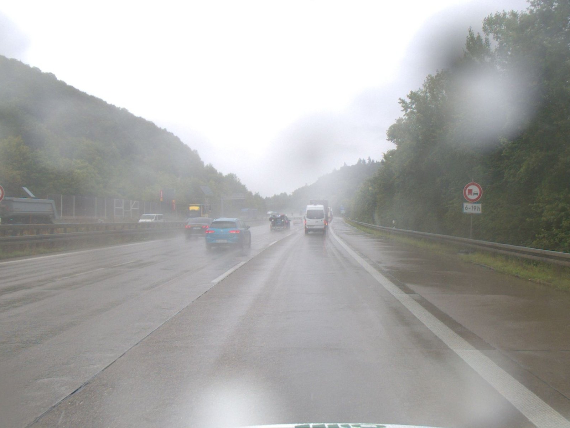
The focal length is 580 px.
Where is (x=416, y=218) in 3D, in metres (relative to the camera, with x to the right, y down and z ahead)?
(5.34, 0.18, 23.16)

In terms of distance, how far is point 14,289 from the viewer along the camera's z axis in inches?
910

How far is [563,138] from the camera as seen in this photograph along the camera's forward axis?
24.5 metres

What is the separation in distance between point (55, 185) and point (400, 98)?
106 ft

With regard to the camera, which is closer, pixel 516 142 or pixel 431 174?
pixel 431 174

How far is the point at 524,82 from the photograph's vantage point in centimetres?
2203

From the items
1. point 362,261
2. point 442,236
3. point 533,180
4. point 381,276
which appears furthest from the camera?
point 533,180

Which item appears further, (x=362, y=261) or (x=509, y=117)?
(x=509, y=117)

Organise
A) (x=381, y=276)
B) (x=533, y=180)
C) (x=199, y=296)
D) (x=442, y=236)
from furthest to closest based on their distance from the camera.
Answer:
(x=533, y=180) → (x=442, y=236) → (x=381, y=276) → (x=199, y=296)

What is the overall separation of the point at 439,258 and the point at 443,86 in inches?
946

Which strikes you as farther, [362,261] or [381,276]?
[362,261]

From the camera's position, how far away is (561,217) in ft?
73.4

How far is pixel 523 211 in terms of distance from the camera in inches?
1020

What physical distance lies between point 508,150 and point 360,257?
9.22 meters

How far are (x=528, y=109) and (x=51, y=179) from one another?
63.4 feet

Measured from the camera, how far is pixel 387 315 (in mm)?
9064

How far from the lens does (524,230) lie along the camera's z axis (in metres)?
25.9

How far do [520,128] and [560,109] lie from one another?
1748 mm

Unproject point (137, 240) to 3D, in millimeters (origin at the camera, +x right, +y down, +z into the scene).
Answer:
(-8900, 1555, 35138)

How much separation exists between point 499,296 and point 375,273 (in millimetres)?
8923

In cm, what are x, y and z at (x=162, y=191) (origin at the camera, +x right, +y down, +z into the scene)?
(-1038, -182, 4936)

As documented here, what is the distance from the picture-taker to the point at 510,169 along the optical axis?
27.3m

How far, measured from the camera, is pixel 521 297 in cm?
2181
